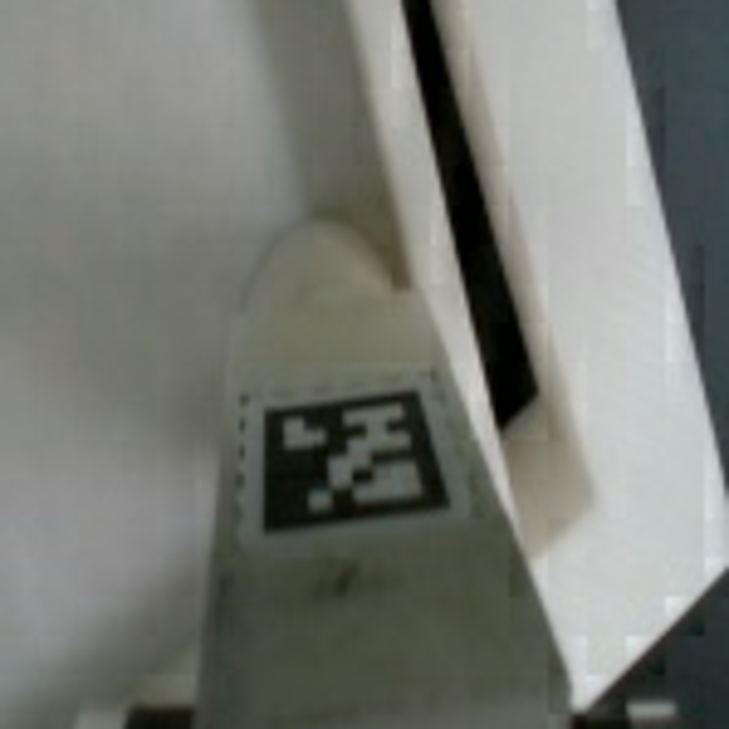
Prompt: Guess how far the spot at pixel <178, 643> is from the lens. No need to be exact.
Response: 149 mm

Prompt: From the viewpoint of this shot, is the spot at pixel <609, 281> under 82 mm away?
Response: no

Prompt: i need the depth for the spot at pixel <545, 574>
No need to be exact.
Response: 134 mm

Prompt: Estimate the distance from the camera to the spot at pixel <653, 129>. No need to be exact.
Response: 154 mm

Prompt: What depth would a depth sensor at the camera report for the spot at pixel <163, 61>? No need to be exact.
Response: 133 mm

